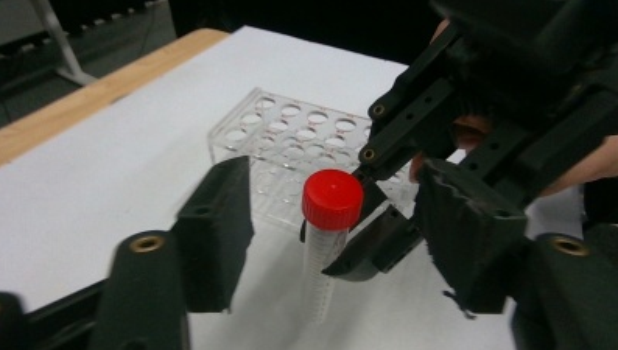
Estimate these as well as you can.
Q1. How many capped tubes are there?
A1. Just one.

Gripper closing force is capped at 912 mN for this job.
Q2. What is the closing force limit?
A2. 912 mN.

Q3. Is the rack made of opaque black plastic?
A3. No, it's clear.

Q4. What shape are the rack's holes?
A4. The holes in the rack are round.

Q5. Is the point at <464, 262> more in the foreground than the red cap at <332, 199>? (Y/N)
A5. Y

